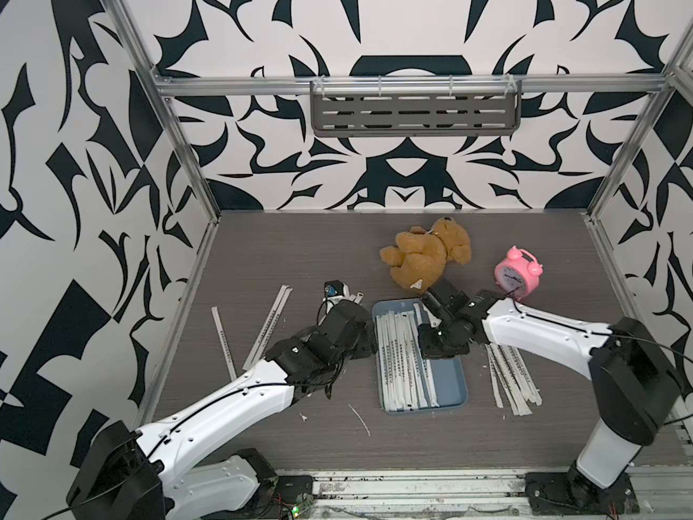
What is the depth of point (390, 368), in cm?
91.3
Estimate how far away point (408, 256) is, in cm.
98.8
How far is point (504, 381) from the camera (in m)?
0.896
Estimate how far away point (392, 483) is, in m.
0.779
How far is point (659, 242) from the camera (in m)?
1.002
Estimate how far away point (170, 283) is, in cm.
105.1
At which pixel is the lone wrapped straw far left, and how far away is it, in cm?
(216, 315), 100.2 cm
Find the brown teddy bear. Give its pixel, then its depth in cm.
(418, 257), 97.6 cm
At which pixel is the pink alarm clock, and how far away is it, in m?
(518, 276), 0.993 m
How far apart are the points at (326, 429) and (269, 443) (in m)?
0.122
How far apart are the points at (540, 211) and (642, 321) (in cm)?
43.0
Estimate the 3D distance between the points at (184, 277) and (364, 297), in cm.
52.5
